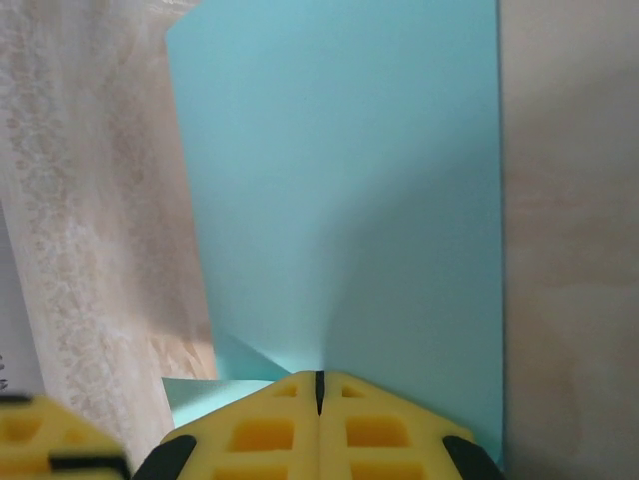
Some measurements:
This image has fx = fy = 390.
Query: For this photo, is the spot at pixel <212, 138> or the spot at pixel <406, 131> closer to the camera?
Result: spot at pixel <406, 131>
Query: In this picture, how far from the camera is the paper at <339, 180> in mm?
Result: 81
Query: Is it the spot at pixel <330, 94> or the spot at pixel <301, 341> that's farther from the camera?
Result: spot at pixel <301, 341>
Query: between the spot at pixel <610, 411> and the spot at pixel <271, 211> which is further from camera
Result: spot at pixel <271, 211>
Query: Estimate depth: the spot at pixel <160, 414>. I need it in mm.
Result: 194
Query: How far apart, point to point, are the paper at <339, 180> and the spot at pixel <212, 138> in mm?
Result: 51
